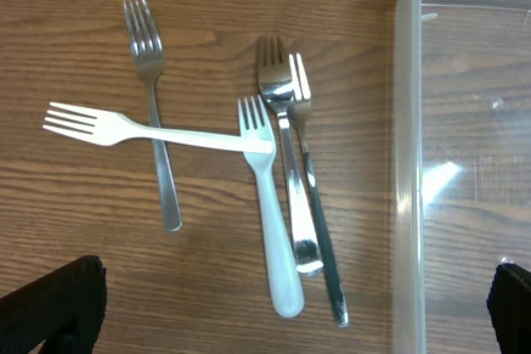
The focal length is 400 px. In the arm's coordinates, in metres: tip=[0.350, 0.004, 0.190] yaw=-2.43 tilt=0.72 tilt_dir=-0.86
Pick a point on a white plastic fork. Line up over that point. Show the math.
White plastic fork: pixel (97, 127)
Going straight down, the gripper lands at: (296, 253)
Gap right in the image: about -0.156 m
Gap up in the image: about 0.092 m
Image right, in the arm's axes = (cos(yaw), sin(yaw)) = (cos(-2.43), sin(-2.43)) = (-0.757, -0.653)
Image up, in the arm's axes = (-sin(yaw), cos(yaw)) = (0.653, -0.757)
Move = gap right * image right + gap up * image up = -0.156 * (-0.757, -0.653) + 0.092 * (0.653, -0.757) = (0.178, 0.032) m
New position = tip + move = (0.350, 0.004) + (0.178, 0.032) = (0.528, 0.036) m
Length of the move = sqrt(0.178^2 + 0.032^2) = 0.181 m
Lined up before the move (within 0.02 m)? 0.181 >= 0.02, so no
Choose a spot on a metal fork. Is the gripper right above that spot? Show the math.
Metal fork: pixel (276, 82)
Going straight down, the gripper lands at: (296, 253)
Gap right in the image: about -0.017 m
Gap up in the image: about 0.128 m
Image right, in the arm's axes = (cos(yaw), sin(yaw)) = (cos(-2.43), sin(-2.43)) = (-0.757, -0.653)
Image up, in the arm's axes = (-sin(yaw), cos(yaw)) = (0.653, -0.757)
Move = gap right * image right + gap up * image up = -0.017 * (-0.757, -0.653) + 0.128 * (0.653, -0.757) = (0.096, -0.086) m
New position = tip + move = (0.350, 0.004) + (0.096, -0.086) = (0.446, -0.082) m
Length of the move = sqrt(0.096^2 + (-0.086)^2) = 0.129 m
Lined up (within 0.02 m)? 0.129 >= 0.02, so no
